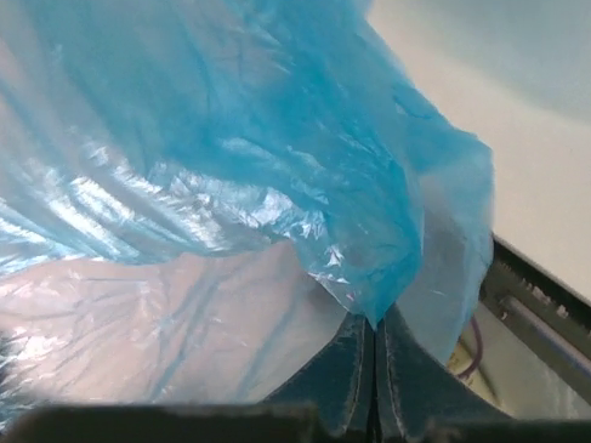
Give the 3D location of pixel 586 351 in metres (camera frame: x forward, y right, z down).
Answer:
(0.336, 0.204, 0.091)

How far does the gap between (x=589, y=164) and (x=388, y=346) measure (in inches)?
6.41

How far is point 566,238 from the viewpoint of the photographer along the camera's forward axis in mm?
271

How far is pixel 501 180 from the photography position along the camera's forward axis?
311 millimetres

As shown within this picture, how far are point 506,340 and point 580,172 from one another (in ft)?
1.219

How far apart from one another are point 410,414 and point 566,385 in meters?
0.437

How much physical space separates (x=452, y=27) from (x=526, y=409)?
0.619 meters

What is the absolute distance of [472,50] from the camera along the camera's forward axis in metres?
0.252

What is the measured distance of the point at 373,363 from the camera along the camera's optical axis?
9.4 cm

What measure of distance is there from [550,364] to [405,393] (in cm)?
42.8

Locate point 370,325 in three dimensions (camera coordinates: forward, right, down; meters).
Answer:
(0.114, 0.017, 0.023)

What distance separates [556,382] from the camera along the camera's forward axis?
0.449m

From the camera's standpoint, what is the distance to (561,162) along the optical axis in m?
0.231

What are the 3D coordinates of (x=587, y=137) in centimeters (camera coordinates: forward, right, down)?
(19.9, 11.9, -3.5)

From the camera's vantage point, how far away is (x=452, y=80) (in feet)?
0.969

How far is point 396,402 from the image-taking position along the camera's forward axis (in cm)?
7.4

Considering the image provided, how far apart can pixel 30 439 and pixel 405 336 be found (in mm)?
82

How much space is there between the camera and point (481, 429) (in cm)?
3.0
